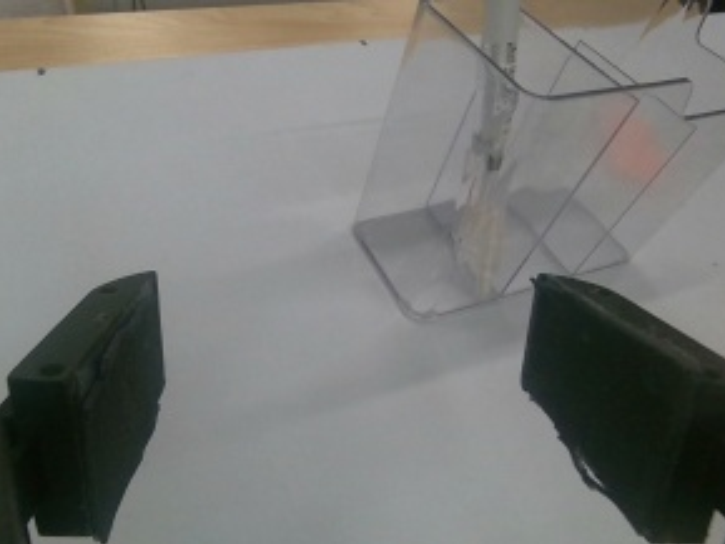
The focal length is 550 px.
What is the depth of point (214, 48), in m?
0.370
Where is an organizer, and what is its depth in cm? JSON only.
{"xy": [638, 106], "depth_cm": 16.0}
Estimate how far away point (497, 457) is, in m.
0.185
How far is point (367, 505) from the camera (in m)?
0.170
